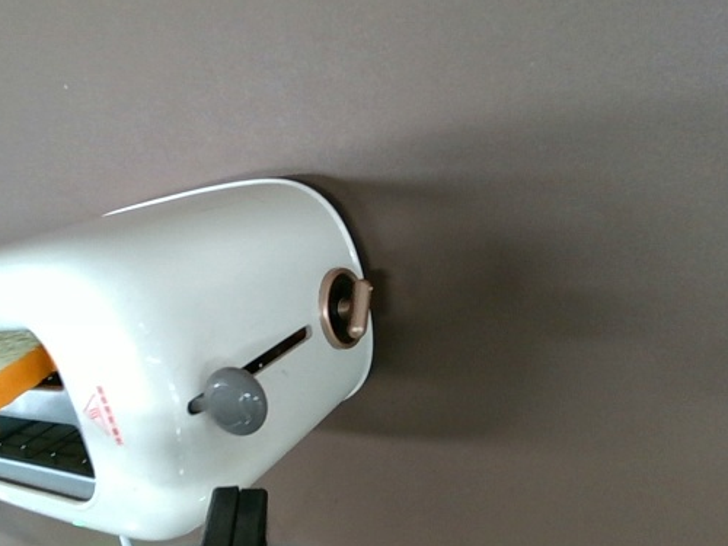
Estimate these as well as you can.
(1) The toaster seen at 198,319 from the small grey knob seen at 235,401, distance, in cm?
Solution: Around 3 centimetres, point to point.
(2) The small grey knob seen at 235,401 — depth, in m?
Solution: The depth is 0.19 metres.
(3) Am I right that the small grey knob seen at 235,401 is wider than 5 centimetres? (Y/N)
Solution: N.
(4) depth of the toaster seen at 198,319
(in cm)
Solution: Roughly 20 centimetres from the viewpoint.
